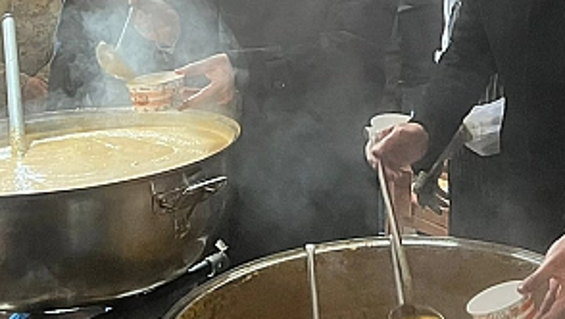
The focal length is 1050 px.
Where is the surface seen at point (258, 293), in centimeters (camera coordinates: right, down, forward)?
(-3, 17, 132)

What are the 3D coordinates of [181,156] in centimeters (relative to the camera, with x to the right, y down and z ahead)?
(-15, 0, 156)

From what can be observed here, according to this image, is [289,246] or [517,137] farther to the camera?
[289,246]

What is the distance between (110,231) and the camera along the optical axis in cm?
128

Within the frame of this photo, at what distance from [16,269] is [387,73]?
576 millimetres

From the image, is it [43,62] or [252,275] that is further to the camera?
[43,62]

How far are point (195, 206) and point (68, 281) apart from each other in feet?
0.58

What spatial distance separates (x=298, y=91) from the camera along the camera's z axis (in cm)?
164

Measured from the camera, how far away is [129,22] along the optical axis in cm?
183

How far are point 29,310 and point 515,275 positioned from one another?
2.01ft

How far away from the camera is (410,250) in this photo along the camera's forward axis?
4.30 ft

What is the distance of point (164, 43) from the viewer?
1.78 m

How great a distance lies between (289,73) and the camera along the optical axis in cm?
165

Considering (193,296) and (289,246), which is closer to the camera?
(193,296)

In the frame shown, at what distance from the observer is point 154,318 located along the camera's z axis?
1446 millimetres

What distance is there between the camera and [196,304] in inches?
47.9

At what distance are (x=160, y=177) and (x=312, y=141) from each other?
1.31 ft

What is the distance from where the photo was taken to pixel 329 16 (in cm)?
158

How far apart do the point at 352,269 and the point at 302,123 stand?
353 mm

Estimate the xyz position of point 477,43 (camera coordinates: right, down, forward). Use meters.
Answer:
(0.25, -0.15, 1.33)

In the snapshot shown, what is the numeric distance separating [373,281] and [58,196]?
412 mm
